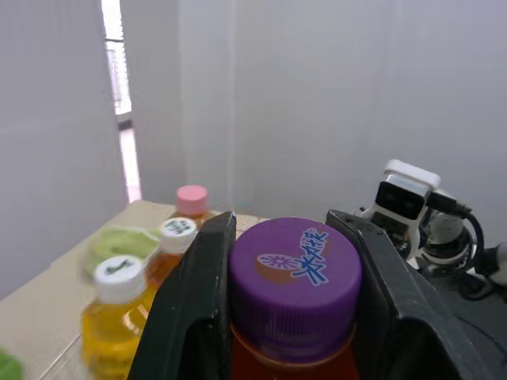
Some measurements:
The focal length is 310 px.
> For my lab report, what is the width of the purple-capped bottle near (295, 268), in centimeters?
2.8 cm.
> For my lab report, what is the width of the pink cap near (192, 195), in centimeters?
2.8 cm.
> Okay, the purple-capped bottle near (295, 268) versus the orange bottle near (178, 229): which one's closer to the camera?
The purple-capped bottle.
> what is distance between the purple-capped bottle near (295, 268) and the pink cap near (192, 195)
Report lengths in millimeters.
234 mm.
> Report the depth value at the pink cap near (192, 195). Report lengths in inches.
11.6 in.
